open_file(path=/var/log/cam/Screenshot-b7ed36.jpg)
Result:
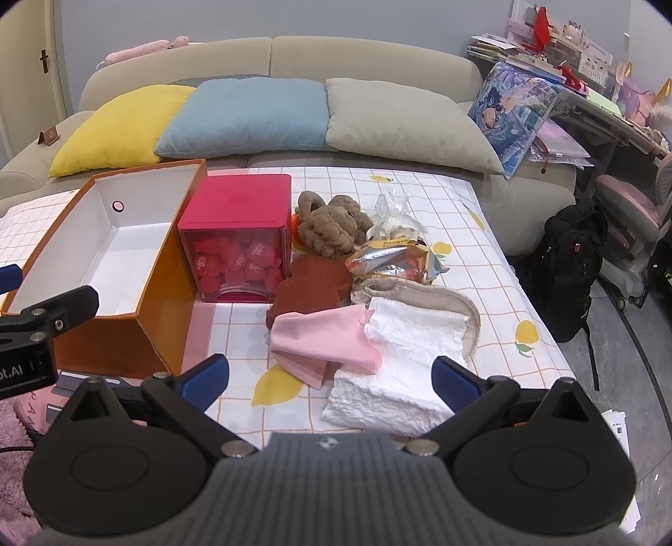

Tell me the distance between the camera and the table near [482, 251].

Close to 496mm.

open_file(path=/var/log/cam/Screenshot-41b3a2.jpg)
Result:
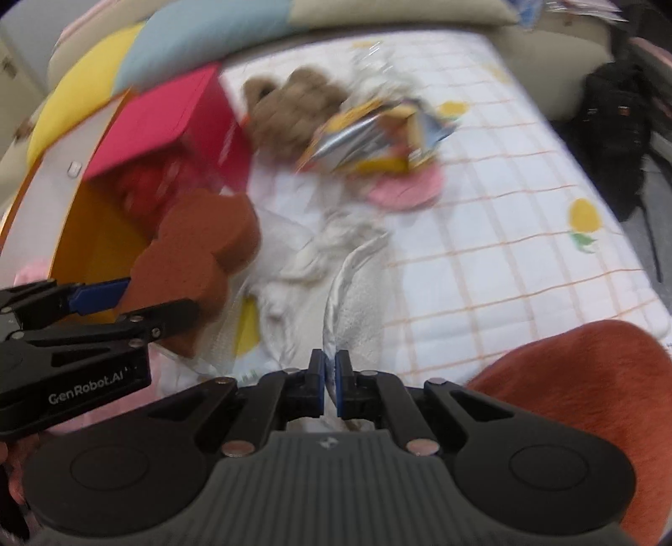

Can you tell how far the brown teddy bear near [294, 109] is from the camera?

About 269mm from the camera.

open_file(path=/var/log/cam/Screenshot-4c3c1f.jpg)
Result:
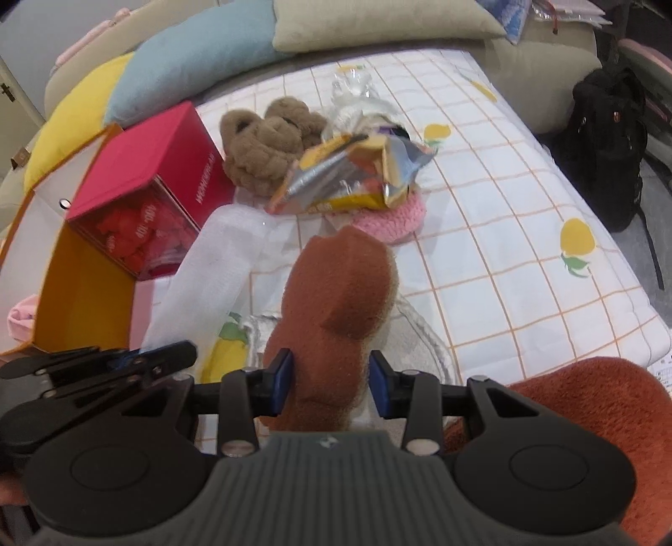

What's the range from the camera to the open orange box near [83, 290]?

223mm.

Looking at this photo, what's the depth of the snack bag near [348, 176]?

Maybe 223mm.

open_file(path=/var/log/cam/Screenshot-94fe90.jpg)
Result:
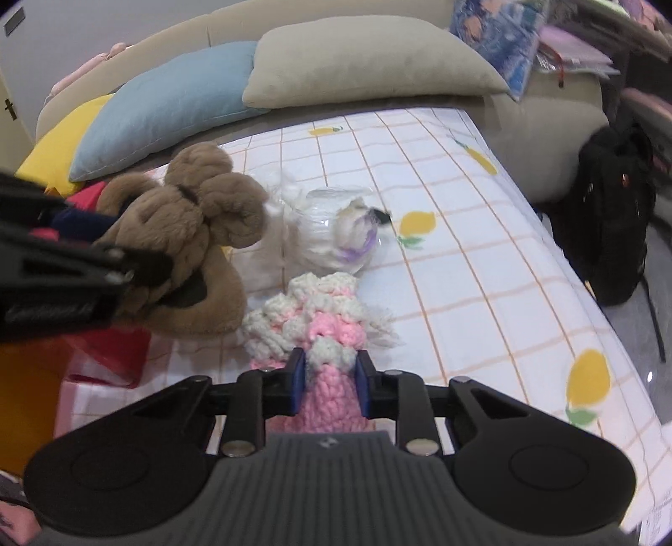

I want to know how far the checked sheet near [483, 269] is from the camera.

The camera is 230mm from the checked sheet near [483, 269].

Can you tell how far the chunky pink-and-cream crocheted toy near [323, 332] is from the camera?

The chunky pink-and-cream crocheted toy near [323, 332] sits about 142mm away.

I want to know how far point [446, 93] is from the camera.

446mm.

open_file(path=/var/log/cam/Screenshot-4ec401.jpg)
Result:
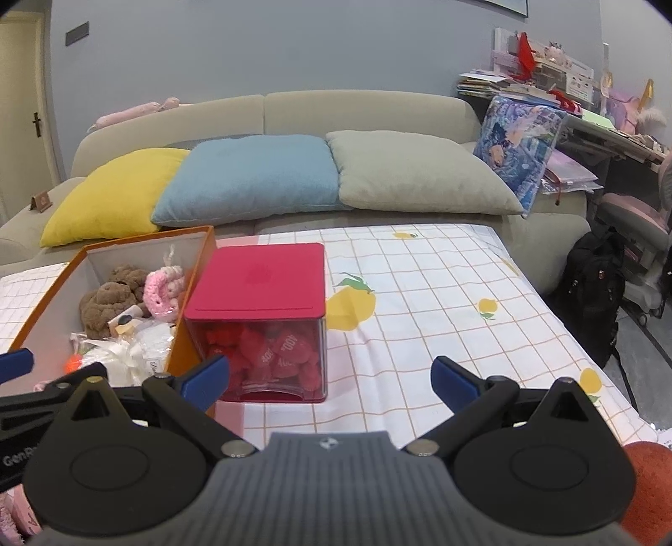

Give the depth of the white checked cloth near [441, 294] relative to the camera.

Its depth is about 451mm.

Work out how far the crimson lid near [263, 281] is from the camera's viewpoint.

It's roughly 278mm from the lens.

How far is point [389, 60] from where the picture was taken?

The depth is 1216mm.

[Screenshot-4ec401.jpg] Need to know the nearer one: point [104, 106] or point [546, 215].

Point [546, 215], by the look of it.

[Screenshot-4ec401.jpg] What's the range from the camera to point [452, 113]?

Estimated at 1229mm.

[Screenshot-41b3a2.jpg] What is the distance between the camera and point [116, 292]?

It's 186mm away.

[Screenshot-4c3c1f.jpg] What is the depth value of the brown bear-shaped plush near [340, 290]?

Approximately 121mm.

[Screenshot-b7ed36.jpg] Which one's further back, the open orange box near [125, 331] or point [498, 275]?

That's point [498, 275].

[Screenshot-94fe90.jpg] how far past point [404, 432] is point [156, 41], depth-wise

About 744mm further away.

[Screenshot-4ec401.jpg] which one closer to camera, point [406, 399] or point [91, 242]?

Point [406, 399] is closest.

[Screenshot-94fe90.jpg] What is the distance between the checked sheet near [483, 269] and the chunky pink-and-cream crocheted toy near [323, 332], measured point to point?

About 156mm.

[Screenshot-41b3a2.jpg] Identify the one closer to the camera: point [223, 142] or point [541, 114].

I'd say point [223, 142].

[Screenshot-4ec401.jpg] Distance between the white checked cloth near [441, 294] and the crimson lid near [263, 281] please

Somewhere around 286mm.

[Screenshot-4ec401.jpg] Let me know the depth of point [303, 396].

I'd say 303mm.

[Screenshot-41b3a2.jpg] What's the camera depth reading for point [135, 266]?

Looks like 202mm.

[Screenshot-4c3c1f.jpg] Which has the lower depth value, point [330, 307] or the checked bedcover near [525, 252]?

Point [330, 307] is nearer.

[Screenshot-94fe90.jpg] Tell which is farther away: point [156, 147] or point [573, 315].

I'd go with point [156, 147].

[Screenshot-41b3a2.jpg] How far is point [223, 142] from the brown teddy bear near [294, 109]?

They're about 75mm apart.

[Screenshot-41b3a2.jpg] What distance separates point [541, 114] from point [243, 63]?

Around 726mm, point to point.

